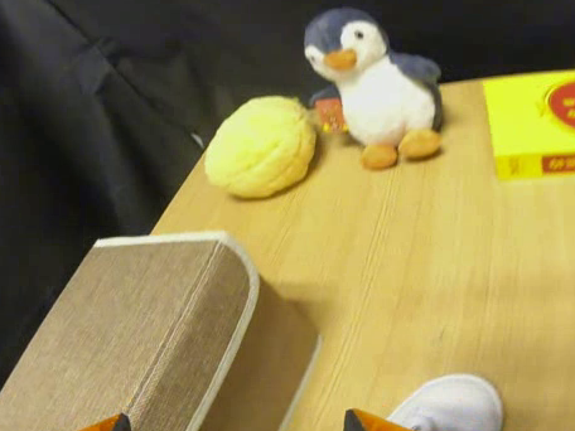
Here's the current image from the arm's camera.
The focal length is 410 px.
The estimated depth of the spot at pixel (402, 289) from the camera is 30.6 cm.
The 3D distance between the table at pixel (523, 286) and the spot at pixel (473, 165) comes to 15.5 cm.
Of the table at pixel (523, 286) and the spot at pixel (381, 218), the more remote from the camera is the spot at pixel (381, 218).
